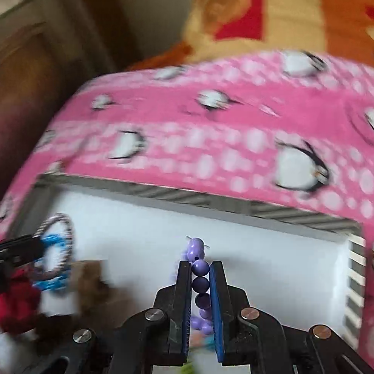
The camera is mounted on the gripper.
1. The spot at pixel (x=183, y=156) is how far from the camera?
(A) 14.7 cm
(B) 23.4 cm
B
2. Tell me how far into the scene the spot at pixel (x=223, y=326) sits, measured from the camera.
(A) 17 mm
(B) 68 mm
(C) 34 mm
B
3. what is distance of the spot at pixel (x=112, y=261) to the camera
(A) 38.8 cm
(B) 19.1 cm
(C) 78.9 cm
B
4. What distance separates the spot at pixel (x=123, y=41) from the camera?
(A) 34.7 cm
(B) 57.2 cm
B
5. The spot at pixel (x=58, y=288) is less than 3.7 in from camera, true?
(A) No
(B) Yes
A
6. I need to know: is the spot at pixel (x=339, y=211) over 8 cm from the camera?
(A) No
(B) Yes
B
